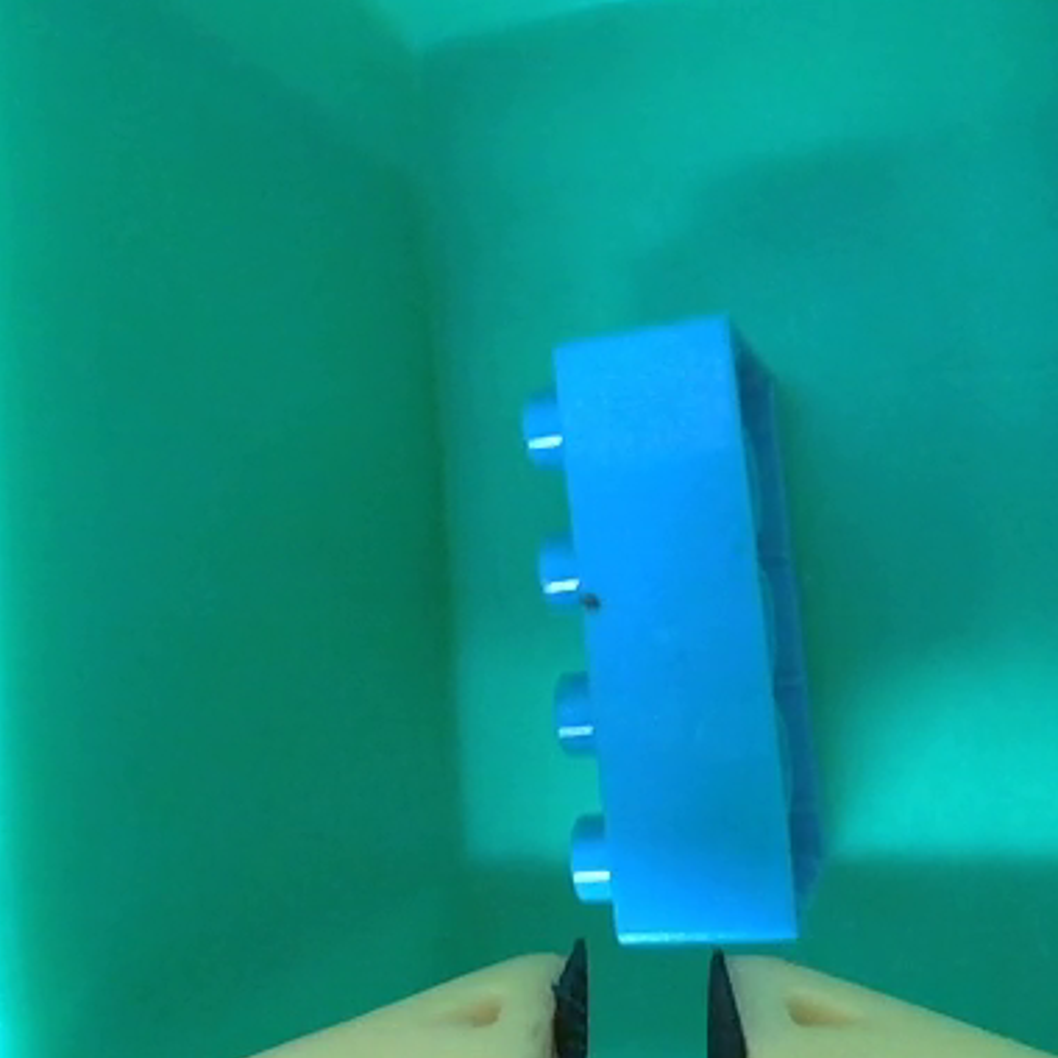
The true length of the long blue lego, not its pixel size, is 62 mm.
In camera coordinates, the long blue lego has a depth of 111 mm.
